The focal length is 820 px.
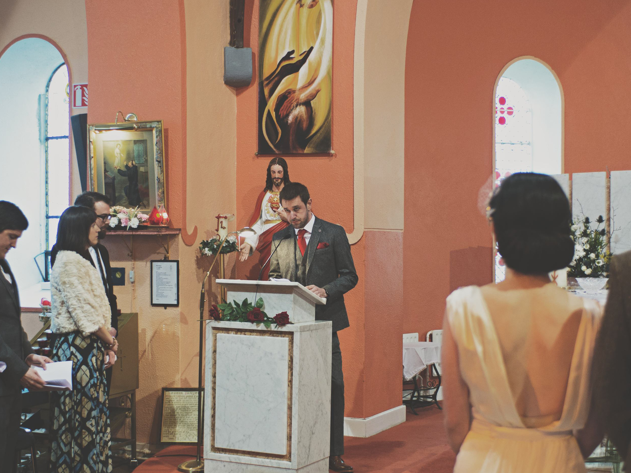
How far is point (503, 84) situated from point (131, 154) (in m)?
5.26

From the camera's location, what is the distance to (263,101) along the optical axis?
6.94m

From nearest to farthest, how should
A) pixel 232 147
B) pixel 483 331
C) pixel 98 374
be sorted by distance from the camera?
pixel 483 331, pixel 98 374, pixel 232 147

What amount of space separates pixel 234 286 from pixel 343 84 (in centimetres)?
233

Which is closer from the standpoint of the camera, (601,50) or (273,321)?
(273,321)

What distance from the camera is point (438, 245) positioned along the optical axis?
358 inches

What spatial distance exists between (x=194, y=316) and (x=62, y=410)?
6.16ft

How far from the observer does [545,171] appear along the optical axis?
384 inches

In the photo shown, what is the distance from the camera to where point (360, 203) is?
6622 millimetres

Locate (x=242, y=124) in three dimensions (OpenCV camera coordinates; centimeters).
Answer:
(-62, -95, 705)

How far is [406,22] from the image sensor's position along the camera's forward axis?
7.22m

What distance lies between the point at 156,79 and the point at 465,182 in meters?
4.14

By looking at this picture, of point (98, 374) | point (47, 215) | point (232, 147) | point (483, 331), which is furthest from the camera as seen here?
point (47, 215)

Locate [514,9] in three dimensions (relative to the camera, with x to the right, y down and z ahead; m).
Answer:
(2.27, -2.60, 9.56)

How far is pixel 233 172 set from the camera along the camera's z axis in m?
7.04

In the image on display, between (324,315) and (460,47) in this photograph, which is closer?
(324,315)

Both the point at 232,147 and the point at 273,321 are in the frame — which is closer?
the point at 273,321

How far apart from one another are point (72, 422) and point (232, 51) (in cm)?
350

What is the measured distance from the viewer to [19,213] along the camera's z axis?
13.8 ft

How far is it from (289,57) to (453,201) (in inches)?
123

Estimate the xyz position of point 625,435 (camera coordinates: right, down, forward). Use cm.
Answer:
(68, 44, 181)

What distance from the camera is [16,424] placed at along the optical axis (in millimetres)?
4132

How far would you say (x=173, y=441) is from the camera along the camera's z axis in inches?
245
